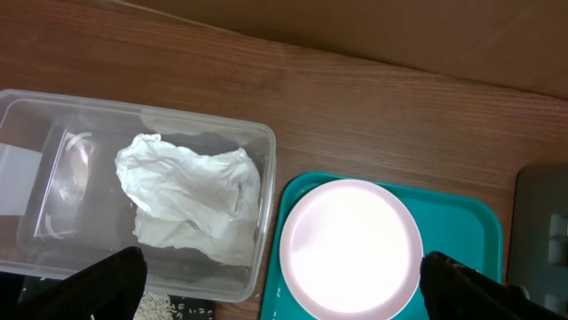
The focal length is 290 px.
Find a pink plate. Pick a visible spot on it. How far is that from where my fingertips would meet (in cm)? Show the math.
Where the fingertips would meet: pixel (281, 263), depth ≈ 9.5 cm
Pink plate: pixel (351, 241), depth ≈ 39.5 cm
Forward = object depth - fingertip depth = 39.5 - 9.5 = 30.0 cm
Right of the fingertips ≈ 9.3 cm
Down from the fingertips ≈ 7.6 cm
Distance = sqrt(forward^2 + right^2 + down^2) = sqrt(30.0^2 + 9.3^2 + 7.6^2) = 32.3 cm
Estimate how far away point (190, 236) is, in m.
0.376
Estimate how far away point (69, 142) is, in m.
0.400
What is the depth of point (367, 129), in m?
0.430
